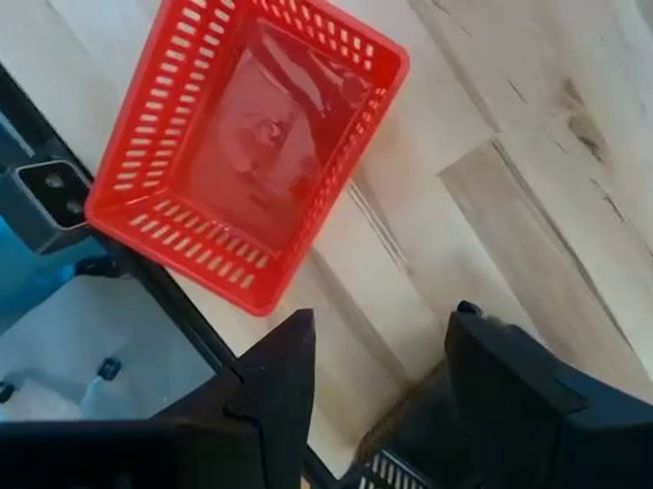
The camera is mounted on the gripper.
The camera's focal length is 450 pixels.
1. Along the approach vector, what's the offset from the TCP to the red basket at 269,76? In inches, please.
roughly 7.2 in
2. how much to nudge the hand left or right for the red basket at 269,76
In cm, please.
5.1 cm left
